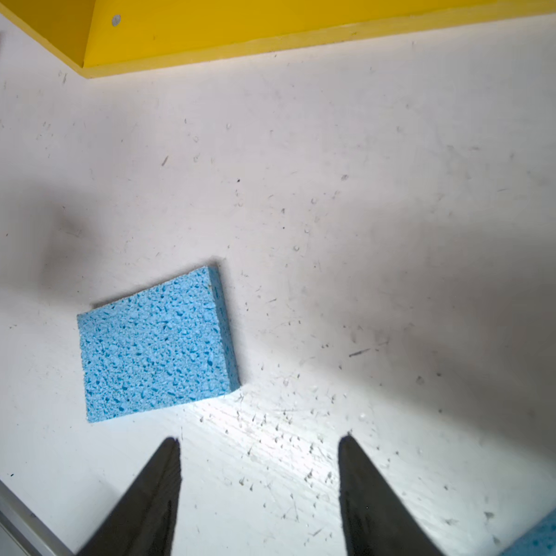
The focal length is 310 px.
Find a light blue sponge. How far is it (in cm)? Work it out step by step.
Position in the image: (156, 340)
Edges: (141, 291), (165, 406)
Size in the image = √((165 − 141)² + (406 − 291)²) = 117 px
Real size ≈ 7.4 cm
Distance = focal length × real size ÷ size in the image = 310 × 7.4 ÷ 117 = 19.6 cm
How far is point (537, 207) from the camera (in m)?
0.150
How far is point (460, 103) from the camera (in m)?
0.167
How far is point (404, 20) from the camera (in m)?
0.175
